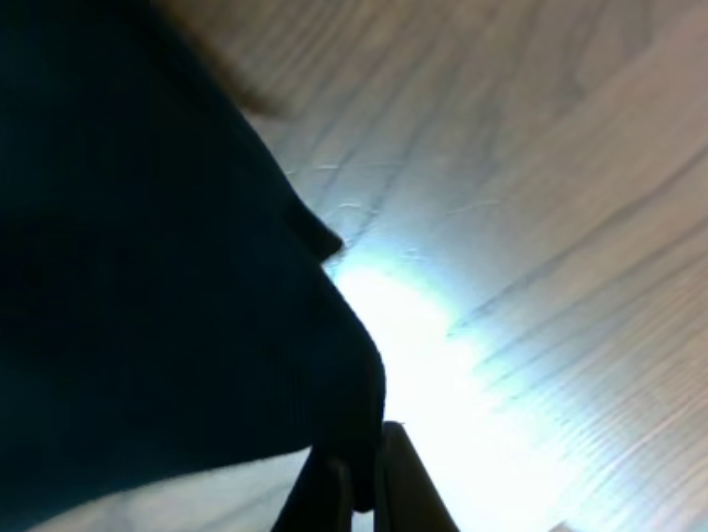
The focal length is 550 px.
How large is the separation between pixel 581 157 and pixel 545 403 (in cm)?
11.0

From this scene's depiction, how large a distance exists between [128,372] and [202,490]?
6.4 cm

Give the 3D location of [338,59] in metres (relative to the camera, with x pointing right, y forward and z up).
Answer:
(-0.004, 0.157, 0.059)

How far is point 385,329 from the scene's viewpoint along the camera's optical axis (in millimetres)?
201

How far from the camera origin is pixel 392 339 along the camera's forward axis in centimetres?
20.4

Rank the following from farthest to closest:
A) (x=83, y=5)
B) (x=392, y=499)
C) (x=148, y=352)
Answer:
(x=148, y=352)
(x=83, y=5)
(x=392, y=499)

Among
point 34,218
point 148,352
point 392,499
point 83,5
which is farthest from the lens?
point 148,352

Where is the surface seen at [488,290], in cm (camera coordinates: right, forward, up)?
(5.0, 20.4, -0.9)

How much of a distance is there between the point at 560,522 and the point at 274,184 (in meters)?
0.233

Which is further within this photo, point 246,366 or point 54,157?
point 246,366

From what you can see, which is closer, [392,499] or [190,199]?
[392,499]

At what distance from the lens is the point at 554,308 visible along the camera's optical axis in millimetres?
215

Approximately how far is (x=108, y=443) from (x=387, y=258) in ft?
0.389

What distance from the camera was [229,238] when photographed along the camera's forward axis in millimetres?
169

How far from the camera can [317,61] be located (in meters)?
0.156

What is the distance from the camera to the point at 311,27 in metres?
0.152

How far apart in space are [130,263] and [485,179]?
4.62 inches

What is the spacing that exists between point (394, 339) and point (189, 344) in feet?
0.240

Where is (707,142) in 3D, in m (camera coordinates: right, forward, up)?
(0.130, 0.198, 0.045)

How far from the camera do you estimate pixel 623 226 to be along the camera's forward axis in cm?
20.6

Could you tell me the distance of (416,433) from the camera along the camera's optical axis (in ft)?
0.745

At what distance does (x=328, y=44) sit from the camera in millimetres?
155
